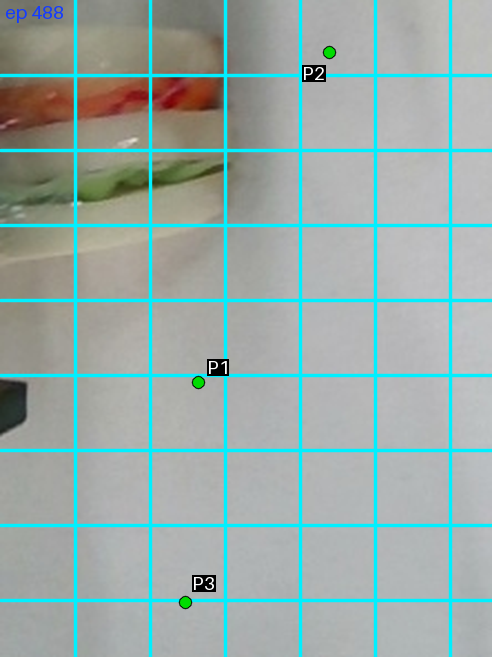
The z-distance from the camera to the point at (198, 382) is 22.0 centimeters.
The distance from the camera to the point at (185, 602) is 22.6 centimeters.
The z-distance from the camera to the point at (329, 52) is 20.6 centimeters.
